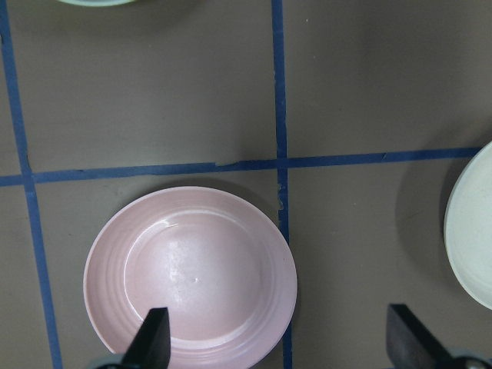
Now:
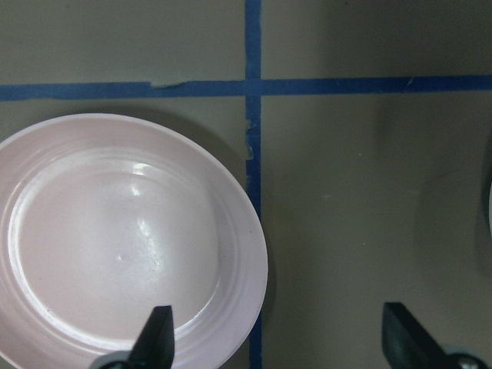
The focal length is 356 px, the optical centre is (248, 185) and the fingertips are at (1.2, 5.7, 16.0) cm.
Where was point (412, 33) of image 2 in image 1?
[384, 125]
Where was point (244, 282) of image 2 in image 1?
[279, 295]
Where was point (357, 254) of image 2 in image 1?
[356, 273]
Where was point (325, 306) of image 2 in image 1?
[336, 313]
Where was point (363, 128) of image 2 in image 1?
[356, 187]
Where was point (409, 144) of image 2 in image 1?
[387, 195]
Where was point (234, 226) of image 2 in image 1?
[271, 256]
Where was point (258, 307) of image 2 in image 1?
[290, 314]
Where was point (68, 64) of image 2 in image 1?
[162, 153]
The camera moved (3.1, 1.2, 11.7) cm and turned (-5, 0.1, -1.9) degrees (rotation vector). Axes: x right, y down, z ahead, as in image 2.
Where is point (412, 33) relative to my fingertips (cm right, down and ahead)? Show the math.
Same point in image 1: (384, 125)
Lens distortion: small
With the camera's turn undone = (384, 125) rotated by (5, -0.1, 1.9) degrees = (388, 97)
Shift in y = 97 - 33 = 64 px
Pixels from centre = 97 - 185 = -88 px
Depth = (focal length * move down - pixels from centre * move ahead) / shift = (356 * 1.2 - (-88) * 11.7) / 64 = (427.2 - (-1029.6)) / 64 = 1456.8 / 64 = 22.8 cm
Right of the camera = (x - centre x) * depth / focal length = (412 - 248) * 22.8 / 356 = 10.5 cm
Down from the camera = (y - centre y) * depth / focal length = (33 - 185) * 22.8 / 356 = -9.7 cm
Offset = (right, down, depth) - fingertips = (10.5, -9.7, 22.8) - (1.2, 5.7, 16.0) = (9.3, -15.4, 6.8) cm
Would the fingertips close on that exact spot? no
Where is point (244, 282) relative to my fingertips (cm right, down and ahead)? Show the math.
Same point in image 1: (279, 295)
Lens distortion: small
With the camera's turn undone = (279, 295) rotated by (5, -0.1, 1.9) degrees = (275, 263)
Shift in x = 275 - 244 = 31 px
Pixels from centre = 275 - 248 = 27 px
Depth = (focal length * move right - pixels from centre * move ahead) / shift = (356 * 3.1 - 27 * 11.7) / 31 = (1103.6 - 315.9) / 31 = 787.7 / 31 = 25.4 cm
Right of the camera = (x - centre x) * depth / focal length = (244 - 248) * 25.4 / 356 = -0.3 cm
Down from the camera = (y - centre y) * depth / focal length = (282 - 185) * 25.4 / 356 = 6.9 cm
Offset = (right, down, depth) - fingertips = (-0.3, 6.9, 25.4) - (1.2, 5.7, 16.0) = (-1.5, 1.2, 9.4) cm
Would the fingertips close on that exact spot? no
